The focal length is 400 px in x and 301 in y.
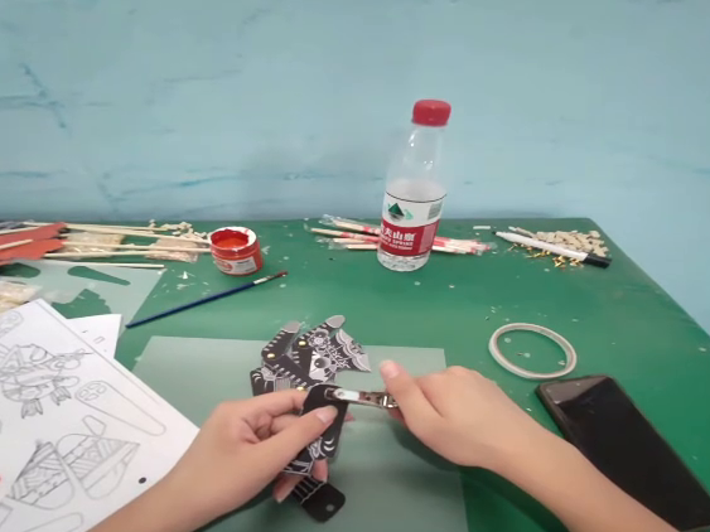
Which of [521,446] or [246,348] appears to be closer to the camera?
[521,446]

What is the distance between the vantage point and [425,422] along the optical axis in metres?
0.238

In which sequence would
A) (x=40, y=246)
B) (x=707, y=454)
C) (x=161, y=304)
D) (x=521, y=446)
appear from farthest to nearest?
1. (x=40, y=246)
2. (x=161, y=304)
3. (x=707, y=454)
4. (x=521, y=446)

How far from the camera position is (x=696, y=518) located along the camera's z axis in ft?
0.794

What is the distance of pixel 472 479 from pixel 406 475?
2.07 inches

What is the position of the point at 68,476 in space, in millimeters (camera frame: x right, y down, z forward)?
(-219, 211, 274)

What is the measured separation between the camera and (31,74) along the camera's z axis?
0.463 metres

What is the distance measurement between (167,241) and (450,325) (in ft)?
1.259

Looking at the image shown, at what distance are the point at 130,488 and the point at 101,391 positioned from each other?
11.7cm

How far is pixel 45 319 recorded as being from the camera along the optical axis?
40.8 cm

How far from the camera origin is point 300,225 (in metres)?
0.584

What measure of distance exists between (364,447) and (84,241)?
47.5cm

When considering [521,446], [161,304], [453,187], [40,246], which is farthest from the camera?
[453,187]

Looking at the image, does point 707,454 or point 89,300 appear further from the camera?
point 89,300

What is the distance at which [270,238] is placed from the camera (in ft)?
1.831

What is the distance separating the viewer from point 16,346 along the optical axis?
1.245 feet

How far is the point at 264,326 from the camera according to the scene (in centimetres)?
41.5

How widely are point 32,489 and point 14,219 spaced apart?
0.473 meters

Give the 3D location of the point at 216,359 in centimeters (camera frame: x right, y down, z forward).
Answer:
(-13.5, 12.1, 37.5)

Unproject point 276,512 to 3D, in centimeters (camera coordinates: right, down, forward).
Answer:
(-5.8, 23.4, 24.7)

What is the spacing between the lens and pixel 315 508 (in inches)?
9.86

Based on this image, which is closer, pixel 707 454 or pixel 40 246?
pixel 707 454

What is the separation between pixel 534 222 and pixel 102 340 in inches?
24.51
